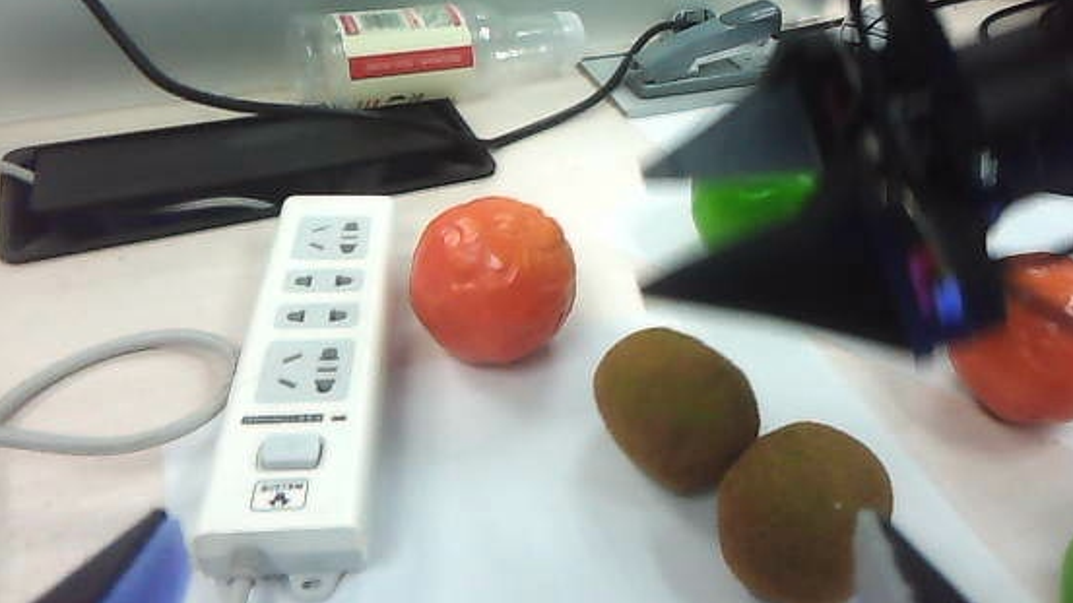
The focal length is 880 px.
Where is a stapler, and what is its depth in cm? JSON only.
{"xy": [724, 53], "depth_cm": 65.4}
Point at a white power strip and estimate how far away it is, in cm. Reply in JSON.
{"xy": [288, 501], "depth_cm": 30.0}
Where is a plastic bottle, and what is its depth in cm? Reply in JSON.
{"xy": [365, 59], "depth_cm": 54.7}
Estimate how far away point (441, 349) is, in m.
0.413
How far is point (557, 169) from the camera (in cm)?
55.4
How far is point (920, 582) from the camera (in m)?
0.083
